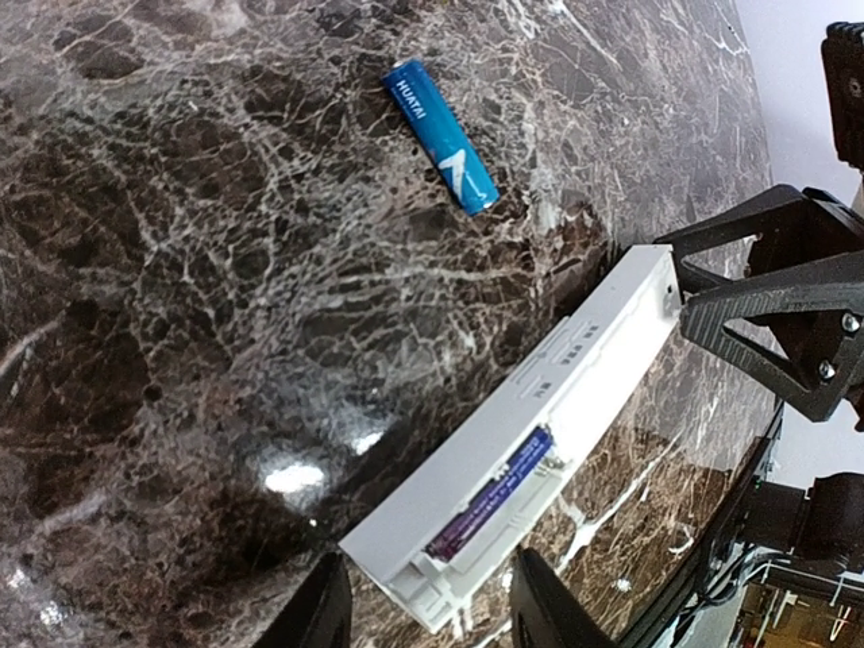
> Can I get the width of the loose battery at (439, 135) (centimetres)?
About 1.0 centimetres.
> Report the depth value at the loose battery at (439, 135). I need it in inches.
About 4.2 inches.
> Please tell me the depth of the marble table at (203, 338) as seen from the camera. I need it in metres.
About 0.086 metres.
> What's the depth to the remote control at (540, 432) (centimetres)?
About 11.7 centimetres.
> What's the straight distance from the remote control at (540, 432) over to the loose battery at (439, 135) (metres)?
About 0.079 metres.
